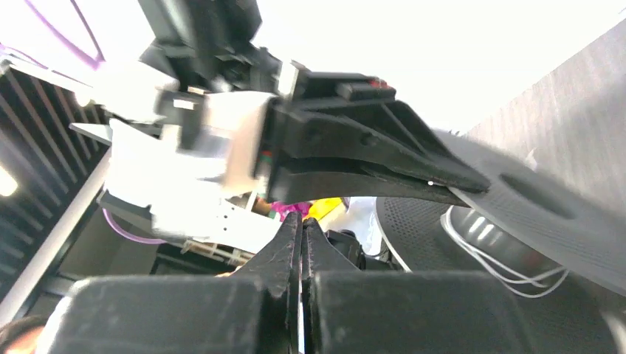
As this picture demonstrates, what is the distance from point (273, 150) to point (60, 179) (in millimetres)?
4303

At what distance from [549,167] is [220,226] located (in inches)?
16.62

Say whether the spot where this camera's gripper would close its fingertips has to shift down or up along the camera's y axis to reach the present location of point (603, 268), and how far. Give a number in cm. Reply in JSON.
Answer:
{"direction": "down", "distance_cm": 2.6}

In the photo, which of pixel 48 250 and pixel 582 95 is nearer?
pixel 582 95

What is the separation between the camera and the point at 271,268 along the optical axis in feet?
0.268

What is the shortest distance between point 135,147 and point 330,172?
0.313 ft

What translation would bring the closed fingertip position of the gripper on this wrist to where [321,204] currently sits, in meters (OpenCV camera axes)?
(0.042, 0.056, 0.854)

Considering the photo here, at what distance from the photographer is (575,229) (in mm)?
180

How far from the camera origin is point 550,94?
1.271 ft

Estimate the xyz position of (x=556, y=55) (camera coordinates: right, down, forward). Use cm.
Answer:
(31.6, -16.0, 40.2)

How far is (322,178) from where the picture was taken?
17.7 centimetres

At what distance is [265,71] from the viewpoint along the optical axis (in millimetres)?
212

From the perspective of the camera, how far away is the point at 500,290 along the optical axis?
33 mm

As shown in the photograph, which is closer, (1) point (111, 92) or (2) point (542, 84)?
(1) point (111, 92)

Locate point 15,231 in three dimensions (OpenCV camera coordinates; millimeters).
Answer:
(-2957, 515, 3185)

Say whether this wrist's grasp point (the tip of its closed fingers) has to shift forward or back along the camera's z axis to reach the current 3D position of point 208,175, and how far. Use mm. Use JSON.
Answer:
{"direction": "back", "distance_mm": 21}

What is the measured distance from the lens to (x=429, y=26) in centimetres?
47.6

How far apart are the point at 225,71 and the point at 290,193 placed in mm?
104

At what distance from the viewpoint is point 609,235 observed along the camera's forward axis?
186mm

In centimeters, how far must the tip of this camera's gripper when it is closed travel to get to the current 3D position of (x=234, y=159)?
4.7

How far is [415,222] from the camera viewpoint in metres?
0.259

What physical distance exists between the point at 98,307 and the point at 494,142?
1.664ft

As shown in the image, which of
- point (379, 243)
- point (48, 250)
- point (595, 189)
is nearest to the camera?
point (595, 189)

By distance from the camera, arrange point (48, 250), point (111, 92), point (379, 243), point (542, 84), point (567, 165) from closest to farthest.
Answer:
1. point (111, 92)
2. point (567, 165)
3. point (542, 84)
4. point (379, 243)
5. point (48, 250)

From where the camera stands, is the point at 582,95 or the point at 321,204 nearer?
the point at 582,95

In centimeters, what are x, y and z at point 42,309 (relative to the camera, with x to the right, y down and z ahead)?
(-277.7, 133.9, 328.9)

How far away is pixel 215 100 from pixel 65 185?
174.30 inches
